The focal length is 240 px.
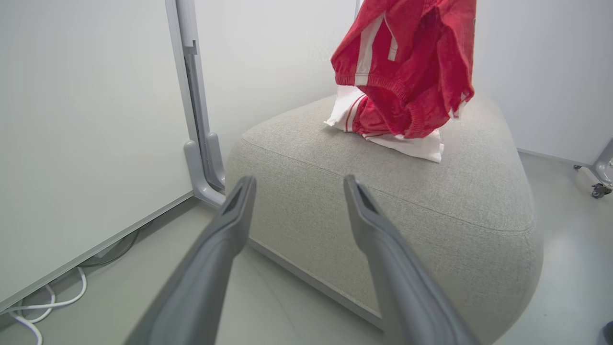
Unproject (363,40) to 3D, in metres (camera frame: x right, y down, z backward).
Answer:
(0.076, -0.163, -0.306)

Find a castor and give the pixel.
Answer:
[599,189]

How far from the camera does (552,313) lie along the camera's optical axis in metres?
0.503

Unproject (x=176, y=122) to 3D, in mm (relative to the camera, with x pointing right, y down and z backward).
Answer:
(-354, -114, -631)

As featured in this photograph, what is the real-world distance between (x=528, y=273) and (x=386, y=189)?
0.198m

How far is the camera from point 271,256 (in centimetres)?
54.9

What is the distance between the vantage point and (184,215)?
75.5cm

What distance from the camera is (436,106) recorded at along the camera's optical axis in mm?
305

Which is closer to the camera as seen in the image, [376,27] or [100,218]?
[376,27]

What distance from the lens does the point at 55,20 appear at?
1.218 ft

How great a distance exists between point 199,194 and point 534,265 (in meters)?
0.785

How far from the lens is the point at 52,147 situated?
42.1 centimetres

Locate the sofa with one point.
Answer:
[382,201]

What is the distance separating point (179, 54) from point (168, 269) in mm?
547

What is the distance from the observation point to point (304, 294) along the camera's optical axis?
0.549m

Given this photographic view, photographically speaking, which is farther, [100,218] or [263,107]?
[263,107]

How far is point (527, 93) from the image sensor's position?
1.060 metres

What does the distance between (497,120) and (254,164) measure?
0.626 metres

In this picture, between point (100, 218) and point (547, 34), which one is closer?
point (100, 218)

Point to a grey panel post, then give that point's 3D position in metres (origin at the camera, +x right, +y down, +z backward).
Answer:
(205, 158), at (-0.329, -0.019, -0.761)
